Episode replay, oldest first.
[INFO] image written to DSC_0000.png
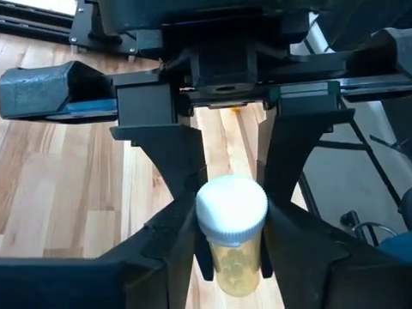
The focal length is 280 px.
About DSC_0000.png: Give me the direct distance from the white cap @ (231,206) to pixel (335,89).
The distance is about 7.0 centimeters.
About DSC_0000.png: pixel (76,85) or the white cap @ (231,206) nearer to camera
The white cap @ (231,206) is nearer.
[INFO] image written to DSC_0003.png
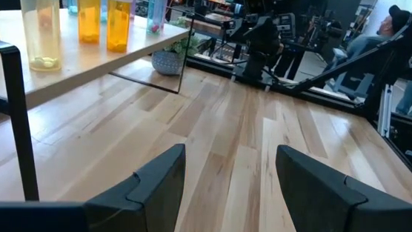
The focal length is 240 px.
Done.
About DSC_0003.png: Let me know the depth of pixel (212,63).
Around 78.8 centimeters.
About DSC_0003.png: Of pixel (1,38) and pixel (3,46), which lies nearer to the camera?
It's pixel (3,46).
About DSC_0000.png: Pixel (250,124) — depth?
Somewhere near 56.9 centimeters.
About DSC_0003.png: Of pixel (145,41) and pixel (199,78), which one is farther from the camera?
The farther one is pixel (199,78).
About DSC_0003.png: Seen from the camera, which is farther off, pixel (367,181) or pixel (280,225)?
Pixel (367,181) sits farther back.
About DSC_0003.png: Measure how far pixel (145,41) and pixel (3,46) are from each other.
They're about 21.3 centimeters apart.
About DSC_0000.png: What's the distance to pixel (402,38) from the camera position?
10.9 centimeters or so.
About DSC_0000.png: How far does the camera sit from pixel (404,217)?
104.6 centimeters from the camera.
